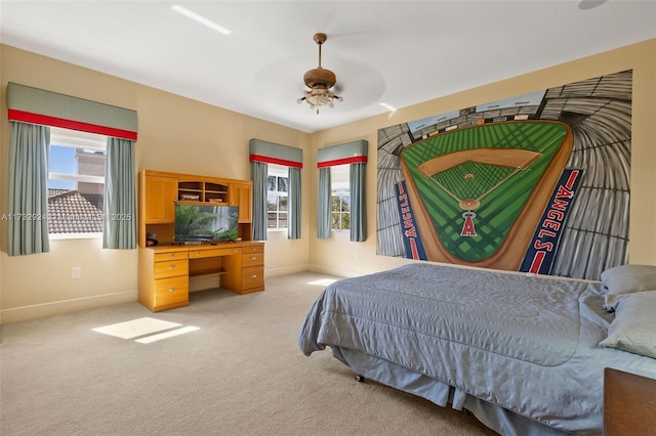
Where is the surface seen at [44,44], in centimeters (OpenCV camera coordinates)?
(-285, -175, 298)

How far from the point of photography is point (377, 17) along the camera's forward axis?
2529 millimetres

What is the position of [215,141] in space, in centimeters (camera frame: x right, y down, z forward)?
(-174, -118, 458)

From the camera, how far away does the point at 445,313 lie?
5.51ft

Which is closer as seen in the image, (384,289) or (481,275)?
(384,289)

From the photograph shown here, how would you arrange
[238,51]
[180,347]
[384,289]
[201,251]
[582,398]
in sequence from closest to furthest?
[582,398] < [384,289] < [180,347] < [238,51] < [201,251]

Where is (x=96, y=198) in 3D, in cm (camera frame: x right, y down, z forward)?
(-282, -24, 362)

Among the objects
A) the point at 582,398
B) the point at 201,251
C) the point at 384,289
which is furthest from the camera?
the point at 201,251

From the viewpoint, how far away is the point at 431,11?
2.46 metres

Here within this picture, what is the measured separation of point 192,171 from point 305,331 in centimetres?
318

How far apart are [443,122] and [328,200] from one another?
2.31 meters

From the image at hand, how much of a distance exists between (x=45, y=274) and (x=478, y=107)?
214 inches

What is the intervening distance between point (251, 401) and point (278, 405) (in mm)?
175

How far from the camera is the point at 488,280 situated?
2.45m

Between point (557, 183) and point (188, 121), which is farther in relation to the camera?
point (188, 121)

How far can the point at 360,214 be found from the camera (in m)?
4.90

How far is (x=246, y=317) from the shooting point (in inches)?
130

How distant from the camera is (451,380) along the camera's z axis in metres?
1.58

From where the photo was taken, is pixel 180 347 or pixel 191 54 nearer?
pixel 180 347

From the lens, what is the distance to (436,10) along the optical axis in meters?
2.44

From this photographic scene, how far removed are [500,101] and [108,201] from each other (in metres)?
4.89

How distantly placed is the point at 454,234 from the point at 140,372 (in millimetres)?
3656

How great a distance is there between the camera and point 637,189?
2.84 m
